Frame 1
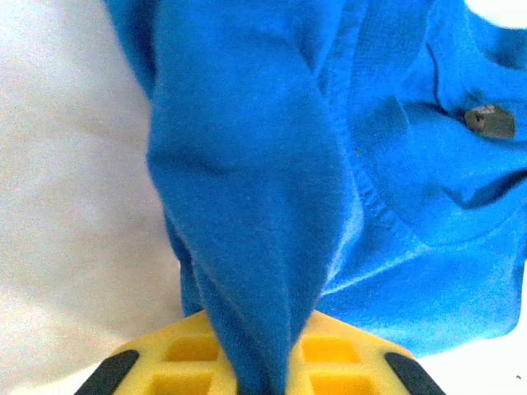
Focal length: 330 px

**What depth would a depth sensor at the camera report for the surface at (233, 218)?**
0.072 meters

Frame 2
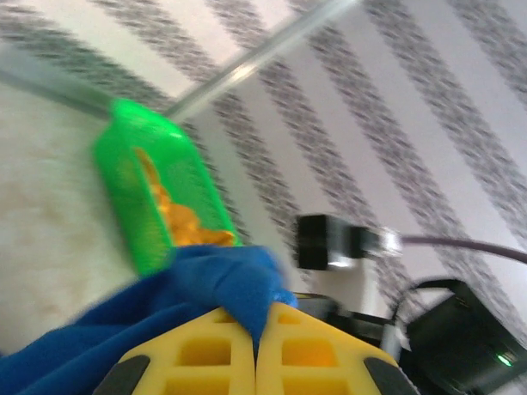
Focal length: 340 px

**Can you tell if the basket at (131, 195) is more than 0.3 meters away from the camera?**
yes

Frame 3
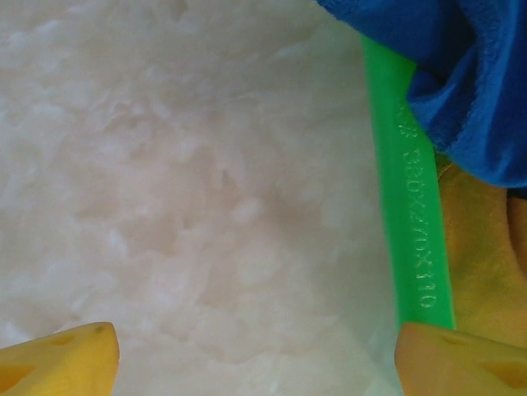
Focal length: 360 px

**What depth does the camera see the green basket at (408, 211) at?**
0.128 meters

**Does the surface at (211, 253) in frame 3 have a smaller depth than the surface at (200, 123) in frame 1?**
no

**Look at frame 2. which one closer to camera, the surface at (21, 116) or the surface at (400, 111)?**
the surface at (21, 116)

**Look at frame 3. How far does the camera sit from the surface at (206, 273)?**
0.201 meters

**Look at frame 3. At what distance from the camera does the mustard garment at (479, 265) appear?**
0.160 meters

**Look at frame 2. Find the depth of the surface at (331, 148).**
0.747 meters

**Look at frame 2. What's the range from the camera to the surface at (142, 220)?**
0.523 meters

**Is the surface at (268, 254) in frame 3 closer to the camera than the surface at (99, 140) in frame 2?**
yes

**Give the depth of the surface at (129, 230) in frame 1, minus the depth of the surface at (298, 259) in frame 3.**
-0.113 meters

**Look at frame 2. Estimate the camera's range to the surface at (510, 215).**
0.645 meters

